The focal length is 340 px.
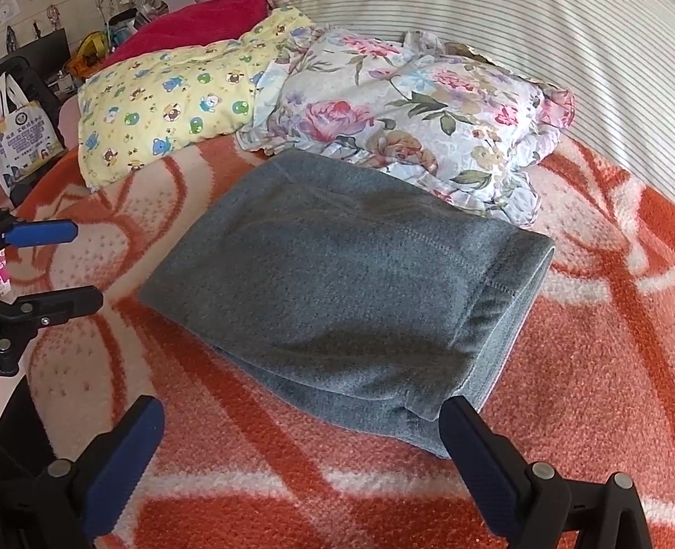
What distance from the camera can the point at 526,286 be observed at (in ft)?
0.677

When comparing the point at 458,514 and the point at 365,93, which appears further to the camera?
the point at 365,93

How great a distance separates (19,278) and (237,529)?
1.756 feet

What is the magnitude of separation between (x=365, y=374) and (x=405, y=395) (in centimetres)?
2.7

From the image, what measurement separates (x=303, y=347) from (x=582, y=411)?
226mm

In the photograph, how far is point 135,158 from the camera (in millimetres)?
456

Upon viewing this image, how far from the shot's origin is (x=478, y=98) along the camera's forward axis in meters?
0.368

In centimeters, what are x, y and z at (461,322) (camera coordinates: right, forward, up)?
(8.8, 22.5, -3.2)

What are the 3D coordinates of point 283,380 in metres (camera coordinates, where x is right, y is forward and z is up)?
(-0.037, 0.221, -0.072)

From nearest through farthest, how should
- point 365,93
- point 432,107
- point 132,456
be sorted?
1. point 132,456
2. point 432,107
3. point 365,93

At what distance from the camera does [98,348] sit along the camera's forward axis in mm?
274

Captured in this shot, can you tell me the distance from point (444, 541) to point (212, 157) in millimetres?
563

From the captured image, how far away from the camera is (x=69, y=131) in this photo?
545 mm

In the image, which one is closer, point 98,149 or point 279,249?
point 279,249

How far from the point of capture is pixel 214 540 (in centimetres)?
16.7

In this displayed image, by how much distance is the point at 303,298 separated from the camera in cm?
24.6

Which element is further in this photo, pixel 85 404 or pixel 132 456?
pixel 85 404

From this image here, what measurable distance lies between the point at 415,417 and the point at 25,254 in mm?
655

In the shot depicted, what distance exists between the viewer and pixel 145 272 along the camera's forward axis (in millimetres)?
341

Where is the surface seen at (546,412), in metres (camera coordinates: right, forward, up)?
(0.163, 0.206, -0.100)

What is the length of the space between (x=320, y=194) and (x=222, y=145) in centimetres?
29.0

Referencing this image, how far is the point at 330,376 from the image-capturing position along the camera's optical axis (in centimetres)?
19.3

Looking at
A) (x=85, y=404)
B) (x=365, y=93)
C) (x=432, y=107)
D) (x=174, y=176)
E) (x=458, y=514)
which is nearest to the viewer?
(x=458, y=514)
